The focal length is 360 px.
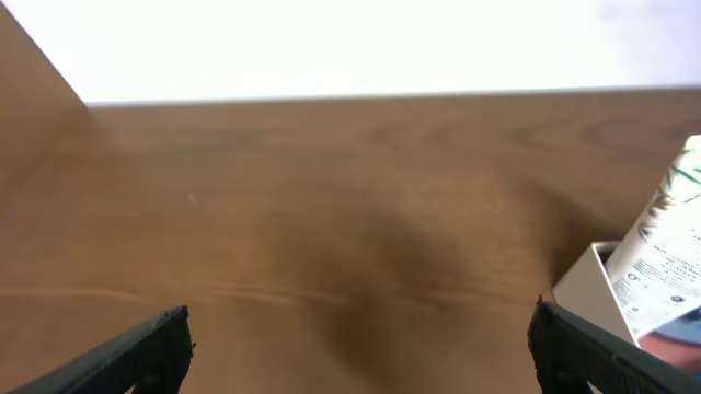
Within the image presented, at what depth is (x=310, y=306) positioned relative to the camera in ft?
1.201

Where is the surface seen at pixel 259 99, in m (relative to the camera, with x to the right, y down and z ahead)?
(-0.158, -0.164, 0.590)

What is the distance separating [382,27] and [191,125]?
1.122ft

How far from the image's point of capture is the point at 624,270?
0.826 ft

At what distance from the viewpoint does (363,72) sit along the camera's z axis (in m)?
0.538

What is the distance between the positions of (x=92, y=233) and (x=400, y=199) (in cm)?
39.7

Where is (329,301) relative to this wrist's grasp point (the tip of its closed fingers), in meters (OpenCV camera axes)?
(-0.025, 0.074, 0.274)

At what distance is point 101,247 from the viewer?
0.438 meters

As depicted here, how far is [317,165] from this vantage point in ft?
1.633

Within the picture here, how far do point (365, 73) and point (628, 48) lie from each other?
0.364 meters

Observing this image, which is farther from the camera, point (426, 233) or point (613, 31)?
point (613, 31)

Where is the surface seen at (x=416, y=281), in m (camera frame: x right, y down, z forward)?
(0.066, 0.088, 0.374)

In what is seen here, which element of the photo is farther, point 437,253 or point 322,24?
point 322,24

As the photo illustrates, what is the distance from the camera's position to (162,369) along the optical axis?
3.38 inches

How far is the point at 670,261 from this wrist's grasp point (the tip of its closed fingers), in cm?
23.7

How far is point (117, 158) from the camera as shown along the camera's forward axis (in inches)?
21.48

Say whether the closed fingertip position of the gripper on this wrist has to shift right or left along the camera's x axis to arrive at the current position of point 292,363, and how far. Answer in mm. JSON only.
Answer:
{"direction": "left", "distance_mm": 57}

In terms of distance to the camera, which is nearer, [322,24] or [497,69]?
[322,24]

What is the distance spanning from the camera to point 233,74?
21.87 inches

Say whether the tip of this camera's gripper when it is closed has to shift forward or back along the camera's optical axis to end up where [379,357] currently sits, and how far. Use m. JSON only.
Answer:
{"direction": "forward", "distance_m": 0.234}

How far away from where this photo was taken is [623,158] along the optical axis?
458mm

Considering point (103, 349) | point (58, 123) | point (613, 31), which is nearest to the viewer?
point (103, 349)

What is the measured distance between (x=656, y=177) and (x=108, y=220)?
69.9 centimetres

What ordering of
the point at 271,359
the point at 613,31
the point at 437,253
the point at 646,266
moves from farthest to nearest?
the point at 613,31 → the point at 437,253 → the point at 271,359 → the point at 646,266

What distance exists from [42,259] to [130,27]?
33.6 centimetres

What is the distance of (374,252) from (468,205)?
0.430ft

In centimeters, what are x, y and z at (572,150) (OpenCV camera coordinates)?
(29.3, -6.4, 47.4)
